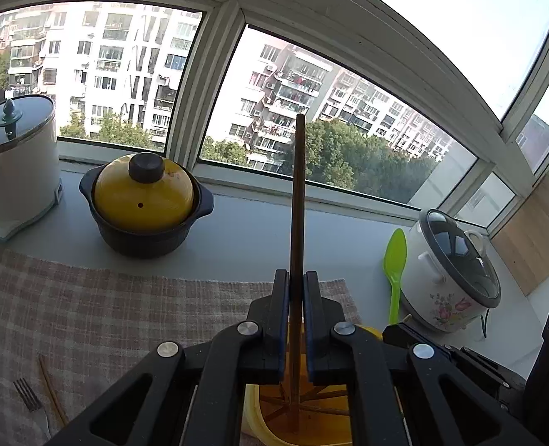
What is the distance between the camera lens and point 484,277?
38.8cm

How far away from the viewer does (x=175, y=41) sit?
319 mm

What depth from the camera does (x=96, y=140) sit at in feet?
1.341

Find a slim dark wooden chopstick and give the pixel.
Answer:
(297, 200)

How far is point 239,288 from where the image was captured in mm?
365

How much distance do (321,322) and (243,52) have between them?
1.404ft

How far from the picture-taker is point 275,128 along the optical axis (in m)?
0.490

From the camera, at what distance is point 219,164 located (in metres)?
0.521

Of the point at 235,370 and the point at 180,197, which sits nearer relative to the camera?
the point at 235,370

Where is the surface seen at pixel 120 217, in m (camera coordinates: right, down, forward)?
(-0.185, -0.005, 0.269)

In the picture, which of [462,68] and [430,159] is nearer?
[462,68]

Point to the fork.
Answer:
[26, 393]

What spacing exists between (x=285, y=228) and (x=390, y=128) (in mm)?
345

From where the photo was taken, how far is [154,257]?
339 mm

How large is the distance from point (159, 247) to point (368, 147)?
0.502 m

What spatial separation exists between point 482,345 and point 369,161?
60.5 cm

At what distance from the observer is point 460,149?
0.630 meters

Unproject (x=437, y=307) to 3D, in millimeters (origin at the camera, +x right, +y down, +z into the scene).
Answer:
(298, 162, 388)

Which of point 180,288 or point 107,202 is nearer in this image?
point 107,202
